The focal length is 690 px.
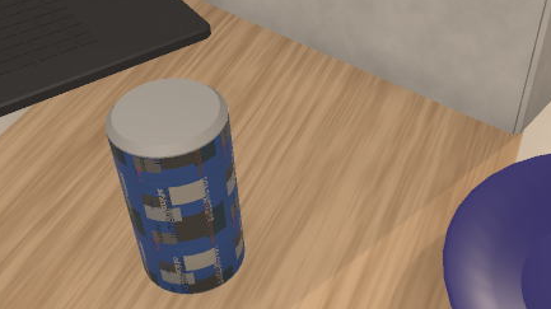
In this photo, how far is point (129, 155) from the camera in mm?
350

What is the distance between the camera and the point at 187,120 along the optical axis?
0.360m

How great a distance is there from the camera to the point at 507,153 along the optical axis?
1.669ft

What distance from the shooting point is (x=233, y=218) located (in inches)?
15.92

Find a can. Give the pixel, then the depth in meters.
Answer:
(178, 182), 0.358 meters

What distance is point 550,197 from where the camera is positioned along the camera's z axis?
1.502ft

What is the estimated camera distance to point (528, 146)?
1.684ft

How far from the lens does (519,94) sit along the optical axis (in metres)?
0.500

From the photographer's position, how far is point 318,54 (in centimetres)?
61.7
